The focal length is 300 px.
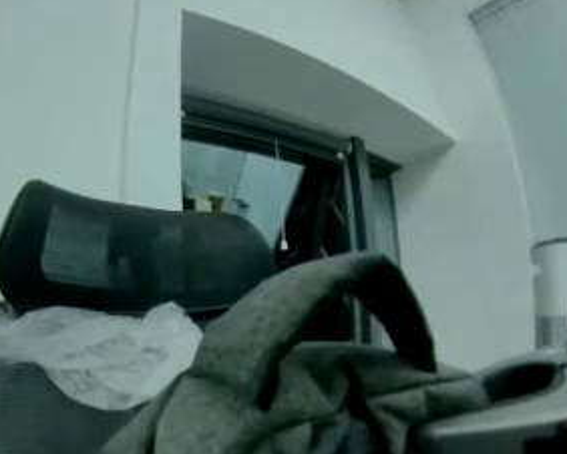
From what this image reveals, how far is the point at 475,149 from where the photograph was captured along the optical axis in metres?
1.391

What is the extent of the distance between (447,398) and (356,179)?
1265mm

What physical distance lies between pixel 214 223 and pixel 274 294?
378 mm

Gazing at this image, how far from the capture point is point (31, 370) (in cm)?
20.2

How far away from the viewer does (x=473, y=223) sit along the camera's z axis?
4.475 feet

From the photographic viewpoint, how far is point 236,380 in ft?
0.303

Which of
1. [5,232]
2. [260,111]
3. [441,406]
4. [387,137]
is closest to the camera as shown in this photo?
[441,406]

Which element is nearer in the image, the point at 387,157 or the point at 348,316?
the point at 348,316

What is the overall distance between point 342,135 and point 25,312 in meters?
1.367

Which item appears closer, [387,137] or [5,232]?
[5,232]

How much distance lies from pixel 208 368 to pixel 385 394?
0.318ft

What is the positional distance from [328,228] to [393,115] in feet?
1.783

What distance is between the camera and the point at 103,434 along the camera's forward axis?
8.60 inches

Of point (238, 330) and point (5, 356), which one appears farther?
point (5, 356)

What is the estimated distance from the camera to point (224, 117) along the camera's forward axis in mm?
1098

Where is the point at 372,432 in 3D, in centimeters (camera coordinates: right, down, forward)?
(4.9, 9.6, 12.6)

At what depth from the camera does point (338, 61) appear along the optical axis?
1.055m

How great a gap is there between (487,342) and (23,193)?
1.599 metres

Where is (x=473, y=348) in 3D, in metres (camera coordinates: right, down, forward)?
(0.884, 0.484, 1.245)

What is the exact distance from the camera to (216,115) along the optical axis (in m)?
1.084

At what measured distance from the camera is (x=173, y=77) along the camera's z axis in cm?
66.1

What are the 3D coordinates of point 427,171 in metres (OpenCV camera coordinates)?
(0.721, -0.300, 1.583)

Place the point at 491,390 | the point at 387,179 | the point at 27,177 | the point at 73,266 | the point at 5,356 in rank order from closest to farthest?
the point at 491,390
the point at 5,356
the point at 73,266
the point at 27,177
the point at 387,179
